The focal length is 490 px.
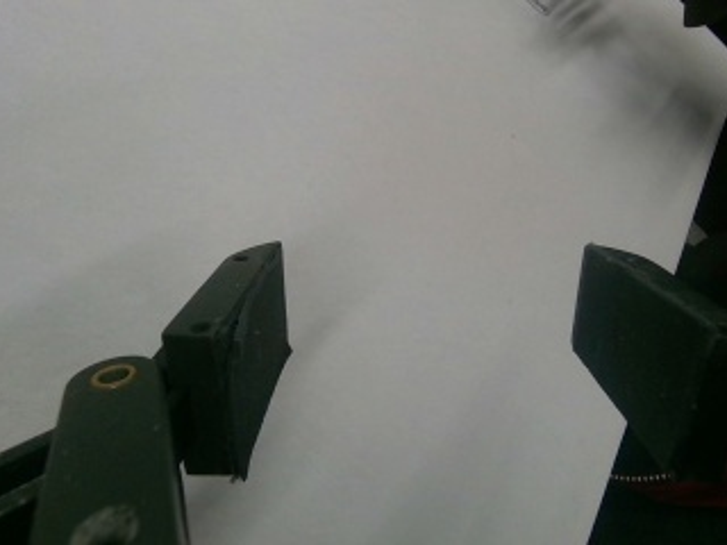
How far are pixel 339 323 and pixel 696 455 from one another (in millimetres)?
108

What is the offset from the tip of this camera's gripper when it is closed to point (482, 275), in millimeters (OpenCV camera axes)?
(35, -1, 89)

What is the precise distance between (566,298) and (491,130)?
0.301 feet

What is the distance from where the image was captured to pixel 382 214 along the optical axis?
0.629 feet

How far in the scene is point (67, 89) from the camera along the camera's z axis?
6.29 inches

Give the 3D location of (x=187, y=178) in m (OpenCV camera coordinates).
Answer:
(-0.058, -0.031, 0.164)

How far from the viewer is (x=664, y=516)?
203 millimetres

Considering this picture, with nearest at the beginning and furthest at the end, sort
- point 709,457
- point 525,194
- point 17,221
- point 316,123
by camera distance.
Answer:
1. point 709,457
2. point 17,221
3. point 316,123
4. point 525,194

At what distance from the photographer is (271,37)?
0.207 meters

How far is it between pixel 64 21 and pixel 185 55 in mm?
38

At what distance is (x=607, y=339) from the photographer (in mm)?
97

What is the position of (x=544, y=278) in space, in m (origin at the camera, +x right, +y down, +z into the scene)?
(0.080, 0.002, 0.215)

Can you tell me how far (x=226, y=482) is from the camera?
0.130m

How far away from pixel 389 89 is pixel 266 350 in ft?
0.554

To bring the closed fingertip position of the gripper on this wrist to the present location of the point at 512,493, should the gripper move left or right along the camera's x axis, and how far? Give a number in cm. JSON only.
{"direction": "right", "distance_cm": 3.6}

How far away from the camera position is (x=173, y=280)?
14.8 centimetres

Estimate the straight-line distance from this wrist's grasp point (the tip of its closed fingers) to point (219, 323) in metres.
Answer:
0.053

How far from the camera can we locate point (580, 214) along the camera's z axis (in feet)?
0.809

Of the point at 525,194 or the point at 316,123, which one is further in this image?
the point at 525,194

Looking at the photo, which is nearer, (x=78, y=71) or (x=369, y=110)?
(x=78, y=71)

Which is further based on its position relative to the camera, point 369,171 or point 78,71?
point 369,171

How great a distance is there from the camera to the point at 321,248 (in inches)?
6.84

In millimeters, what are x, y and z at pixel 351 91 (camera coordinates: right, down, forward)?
(-5, -78, 214)

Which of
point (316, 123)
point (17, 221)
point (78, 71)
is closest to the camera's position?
point (17, 221)

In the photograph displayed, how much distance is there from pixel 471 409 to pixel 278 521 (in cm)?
7.4

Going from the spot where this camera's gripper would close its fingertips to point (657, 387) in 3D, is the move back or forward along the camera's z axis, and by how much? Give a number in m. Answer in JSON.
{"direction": "back", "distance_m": 0.030}

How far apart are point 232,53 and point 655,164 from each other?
26.1cm
